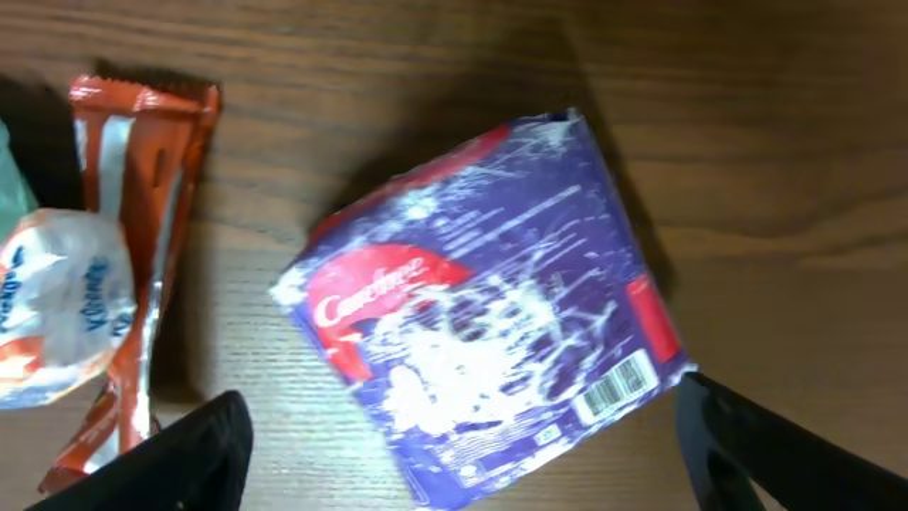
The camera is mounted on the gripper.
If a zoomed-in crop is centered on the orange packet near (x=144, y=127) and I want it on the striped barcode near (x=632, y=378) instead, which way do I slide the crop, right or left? right
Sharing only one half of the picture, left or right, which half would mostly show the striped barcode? right
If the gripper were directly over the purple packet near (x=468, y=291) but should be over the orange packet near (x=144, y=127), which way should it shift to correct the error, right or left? left
